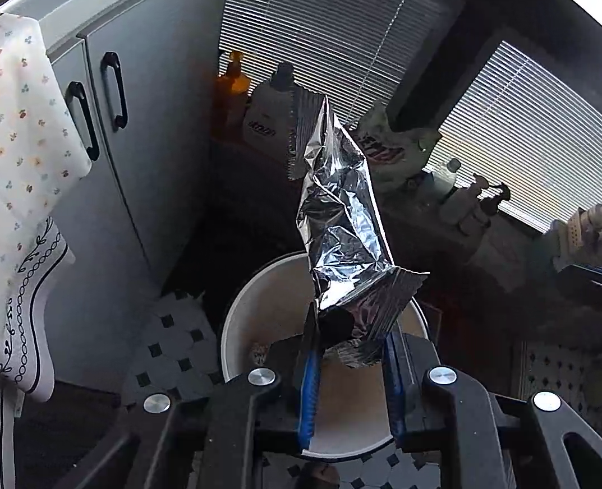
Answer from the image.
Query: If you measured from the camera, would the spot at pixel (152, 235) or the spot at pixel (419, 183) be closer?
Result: spot at pixel (152, 235)
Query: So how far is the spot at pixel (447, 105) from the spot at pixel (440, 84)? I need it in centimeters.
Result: 5.9
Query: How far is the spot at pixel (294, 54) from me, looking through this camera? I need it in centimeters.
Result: 71.6
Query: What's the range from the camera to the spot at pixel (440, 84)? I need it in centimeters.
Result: 65.7
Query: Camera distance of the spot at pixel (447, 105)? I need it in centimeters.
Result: 69.4
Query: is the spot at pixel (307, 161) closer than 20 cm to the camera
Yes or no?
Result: yes
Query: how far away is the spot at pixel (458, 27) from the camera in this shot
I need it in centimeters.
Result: 53.2
